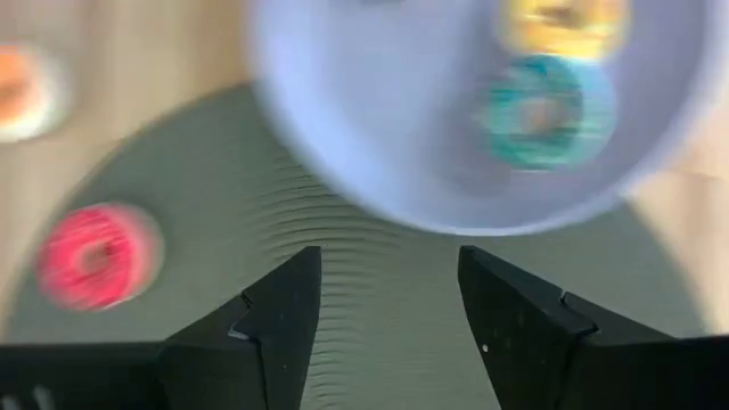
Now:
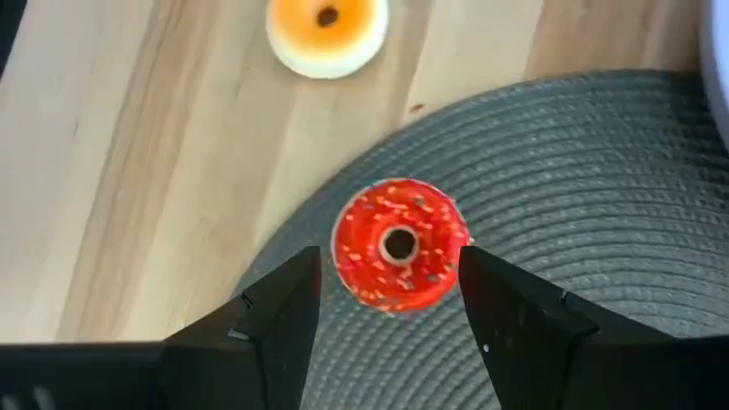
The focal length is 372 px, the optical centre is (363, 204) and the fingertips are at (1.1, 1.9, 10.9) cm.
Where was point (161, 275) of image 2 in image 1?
out of view
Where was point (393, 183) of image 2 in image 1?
[88, 212]
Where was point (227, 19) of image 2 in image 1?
out of view
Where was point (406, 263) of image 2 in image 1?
[98, 270]
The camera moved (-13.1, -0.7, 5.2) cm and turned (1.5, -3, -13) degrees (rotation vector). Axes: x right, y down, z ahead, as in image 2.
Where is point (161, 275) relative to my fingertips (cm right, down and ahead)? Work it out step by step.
Match in image 1: out of view, so can't triangulate
Depth ≈ 15.7 cm
Right of the camera = (x − centre x) × depth / focal length = (161 − 363) × 15.7 / 372 = -8.5 cm
Down from the camera = (y − centre y) × depth / focal length = (275 − 204) × 15.7 / 372 = 3.0 cm
From the fingertips = (right, down, depth) − fingertips = (-8.5, 3.0, 15.7) − (1.1, 1.9, 10.9) = (-9.6, 1.1, 4.8) cm
Between the fingers? no
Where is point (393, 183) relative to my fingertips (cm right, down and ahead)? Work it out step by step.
Match in image 1: (88, 212)
Lens distortion: small
Corrected for the turn = (88, 212) rotated by (-1.5, 3, 13) degrees = (121, 164)
Shift in x = 121 − 393 = -272 px
Pixels from centre = 121 − 363 = -242 px
Depth = (focal length × move right − pixels from centre × move ahead) / shift = (372 × (-13.1) − (-242) × 5.2) / (-272) = (-4873.2 − (-1258.4)) / (-272) = -3614.8 / (-272) = 13.3 cm
Right of the camera = (x − centre x) × depth / focal length = (393 − 363) × 13.3 / 372 = 1.1 cm
Down from the camera = (y − centre y) × depth / focal length = (183 − 204) × 13.3 / 372 = -0.8 cm
From the fingertips = (right, down, depth) − fingertips = (1.1, -0.8, 13.3) − (1.1, 1.9, 10.9) = (0.0, -2.7, 2.4) cm
Between the fingers? no
